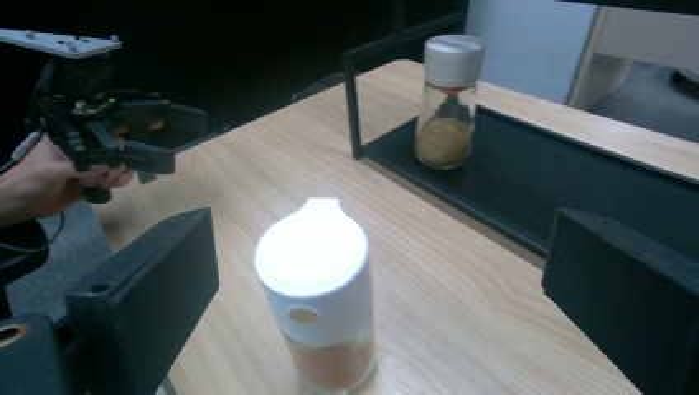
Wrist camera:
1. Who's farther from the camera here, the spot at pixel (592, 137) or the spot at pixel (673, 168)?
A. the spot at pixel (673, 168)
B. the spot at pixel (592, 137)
B
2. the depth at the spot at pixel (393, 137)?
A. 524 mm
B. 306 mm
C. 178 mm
A
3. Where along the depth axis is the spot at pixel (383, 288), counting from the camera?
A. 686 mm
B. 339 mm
B
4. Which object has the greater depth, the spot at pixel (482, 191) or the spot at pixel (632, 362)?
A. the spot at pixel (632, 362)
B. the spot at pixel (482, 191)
B
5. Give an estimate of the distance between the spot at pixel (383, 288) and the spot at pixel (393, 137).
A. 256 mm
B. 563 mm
A
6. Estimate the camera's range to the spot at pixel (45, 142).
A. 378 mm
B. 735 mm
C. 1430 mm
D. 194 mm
A
